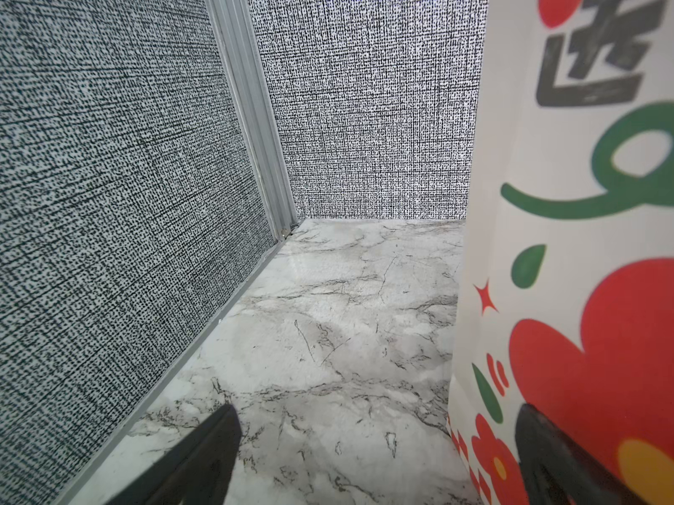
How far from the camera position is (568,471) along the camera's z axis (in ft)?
0.195

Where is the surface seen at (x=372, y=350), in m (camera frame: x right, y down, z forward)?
(0.035, 0.087, 0.263)

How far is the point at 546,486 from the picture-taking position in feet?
0.226

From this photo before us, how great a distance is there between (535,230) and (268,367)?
0.822 feet

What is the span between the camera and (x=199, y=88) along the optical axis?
0.408m

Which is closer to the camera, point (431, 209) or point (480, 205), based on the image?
point (480, 205)

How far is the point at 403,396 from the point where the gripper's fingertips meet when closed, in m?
0.146

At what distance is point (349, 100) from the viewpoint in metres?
0.455

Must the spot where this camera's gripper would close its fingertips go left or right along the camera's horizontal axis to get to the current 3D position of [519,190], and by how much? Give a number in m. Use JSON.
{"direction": "right", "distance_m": 0.048}

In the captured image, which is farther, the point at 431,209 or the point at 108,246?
the point at 431,209

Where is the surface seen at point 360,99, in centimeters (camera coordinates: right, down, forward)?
(4.0, -22.5, 44.8)

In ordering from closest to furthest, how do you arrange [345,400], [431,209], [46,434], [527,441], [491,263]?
[527,441] < [491,263] < [345,400] < [46,434] < [431,209]

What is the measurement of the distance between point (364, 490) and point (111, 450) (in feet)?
0.655

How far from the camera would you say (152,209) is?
34.9 centimetres

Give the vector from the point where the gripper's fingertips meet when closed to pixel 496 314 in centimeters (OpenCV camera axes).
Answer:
(5.4, -2.9, 1.6)

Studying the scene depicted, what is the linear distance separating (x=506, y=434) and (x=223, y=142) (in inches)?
18.58

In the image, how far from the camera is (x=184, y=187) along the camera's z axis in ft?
1.274

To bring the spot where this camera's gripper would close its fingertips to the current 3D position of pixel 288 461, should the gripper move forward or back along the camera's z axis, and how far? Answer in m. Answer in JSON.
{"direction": "forward", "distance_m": 0.108}

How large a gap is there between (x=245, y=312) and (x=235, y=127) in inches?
11.29

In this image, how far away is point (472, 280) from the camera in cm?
12.4

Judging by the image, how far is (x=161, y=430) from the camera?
241 mm

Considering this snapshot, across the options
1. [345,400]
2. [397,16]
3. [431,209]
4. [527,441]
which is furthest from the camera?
[431,209]

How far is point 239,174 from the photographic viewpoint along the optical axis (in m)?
0.487

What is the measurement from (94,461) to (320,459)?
232 mm

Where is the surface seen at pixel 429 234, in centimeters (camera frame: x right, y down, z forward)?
(14.3, -2.5, 41.7)
